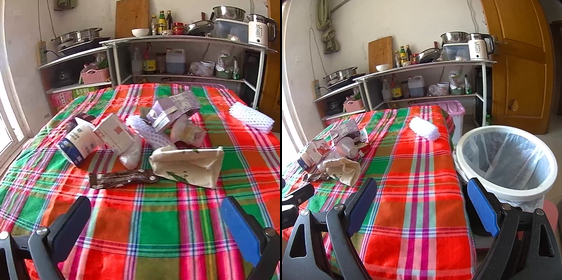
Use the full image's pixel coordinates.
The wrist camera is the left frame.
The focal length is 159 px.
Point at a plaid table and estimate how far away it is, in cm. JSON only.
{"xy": [157, 231], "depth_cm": 15.4}
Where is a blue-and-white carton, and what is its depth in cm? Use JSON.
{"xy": [79, 143], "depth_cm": 22.2}
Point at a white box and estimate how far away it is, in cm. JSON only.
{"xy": [116, 135], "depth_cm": 20.8}
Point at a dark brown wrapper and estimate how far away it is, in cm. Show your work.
Position in the image: (122, 178)
Opposite edges: (89, 181), (156, 175)
Size in the image = √((156 − 89)² + (181 − 175)²) = 67 px
Actual size ≈ 9.1 cm
Depth = focal length × actual size ÷ size in the image = 159 × 9.1 ÷ 67 = 21.6 cm
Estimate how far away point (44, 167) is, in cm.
23.8
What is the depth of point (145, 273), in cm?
11.8
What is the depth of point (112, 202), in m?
0.18
